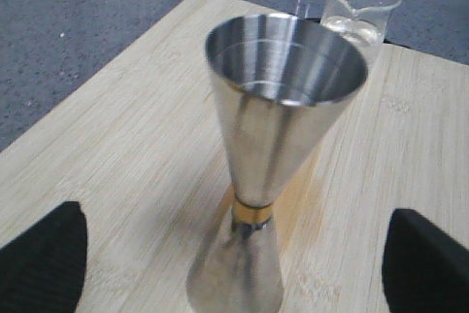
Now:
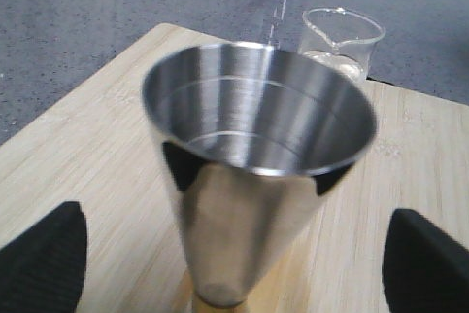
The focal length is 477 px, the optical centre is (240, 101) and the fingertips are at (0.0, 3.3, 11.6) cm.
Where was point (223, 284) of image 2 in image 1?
[257, 188]
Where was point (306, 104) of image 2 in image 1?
[318, 60]
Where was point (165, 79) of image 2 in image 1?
[220, 39]
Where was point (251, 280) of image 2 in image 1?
[277, 186]
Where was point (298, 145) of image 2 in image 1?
[311, 90]
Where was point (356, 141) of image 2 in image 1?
[352, 85]
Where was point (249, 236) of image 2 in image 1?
[276, 150]
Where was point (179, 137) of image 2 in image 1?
[227, 80]
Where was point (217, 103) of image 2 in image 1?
[254, 59]
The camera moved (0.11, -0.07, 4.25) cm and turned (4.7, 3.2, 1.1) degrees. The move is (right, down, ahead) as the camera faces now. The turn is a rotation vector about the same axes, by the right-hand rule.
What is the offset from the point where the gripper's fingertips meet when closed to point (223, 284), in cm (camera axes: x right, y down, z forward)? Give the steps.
Same point in image 1: (257, 188)
Lens distortion: small
Corrected for the turn = (257, 188) rotated by (-4.7, -3.2, -1.1) degrees = (232, 229)
Shift in y = 229 − 284 = -55 px
Pixels from centre = 229 − 101 = 128 px
Depth = (focal length × move down − pixels from centre × move ahead) ÷ shift = (477 × (-0.07) − 128 × 4.25) ÷ (-55) = (-33.39 − 544) ÷ (-55) = -577.39 ÷ (-55) = 10.5 cm
Right of the camera = (x − centre x) × depth ÷ focal length = (223 − 240) × 10.5 ÷ 477 = -0.4 cm
Down from the camera = (y − centre y) × depth ÷ focal length = (284 − 101) × 10.5 ÷ 477 = 4.0 cm
Offset = (right, down, depth) − fingertips = (-0.4, 4.0, 10.5) − (0.0, 3.3, 11.6) = (-0.4, 0.7, -1.1) cm
Would closing now pinch that exact spot? yes
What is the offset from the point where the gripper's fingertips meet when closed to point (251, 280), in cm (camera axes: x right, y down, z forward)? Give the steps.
Same point in image 1: (277, 186)
Lens distortion: small
Corrected for the turn = (277, 186) rotated by (-4.7, -3.2, -1.1) degrees = (253, 226)
Shift in y = 226 − 280 = -54 px
Pixels from centre = 226 − 101 = 125 px
Depth = (focal length × move down − pixels from centre × move ahead) ÷ shift = (477 × (-0.07) − 125 × 4.25) ÷ (-54) = (-33.39 − 531.25) ÷ (-54) = -564.64 ÷ (-54) = 10.5 cm
Right of the camera = (x − centre x) × depth ÷ focal length = (251 − 240) × 10.5 ÷ 477 = 0.2 cm
Down from the camera = (y − centre y) × depth ÷ focal length = (280 − 101) × 10.5 ÷ 477 = 3.9 cm
Offset = (right, down, depth) − fingertips = (0.2, 3.9, 10.5) − (0.0, 3.3, 11.6) = (0.2, 0.6, -1.1) cm
Would closing now pinch that exact spot? yes
